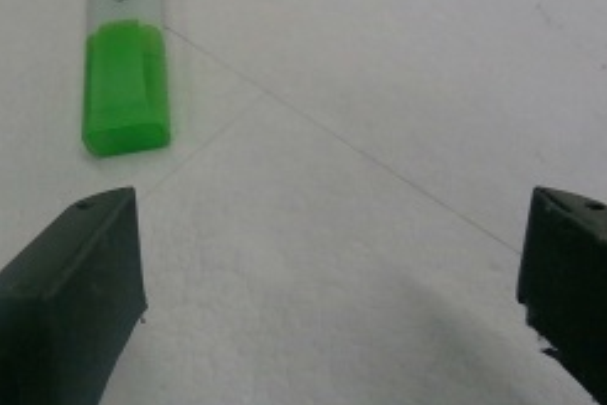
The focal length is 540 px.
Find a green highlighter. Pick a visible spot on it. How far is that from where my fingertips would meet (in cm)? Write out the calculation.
Where the fingertips would meet: at (325, 221), depth ≈ 11.2 cm
Green highlighter: at (124, 65), depth ≈ 15.6 cm
Forward = object depth − fingertip depth = 15.6 − 11.2 = 4.4 cm
Right of the fingertips ≈ -5.5 cm
Down from the fingertips ≈ -4.3 cm
Distance = √(forward² + right² + down²) = √(4.4² + (-5.5)² + (-4.3)²) = 8.3 cm
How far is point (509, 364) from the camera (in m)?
0.12
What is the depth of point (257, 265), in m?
0.14
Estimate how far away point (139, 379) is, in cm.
12.3
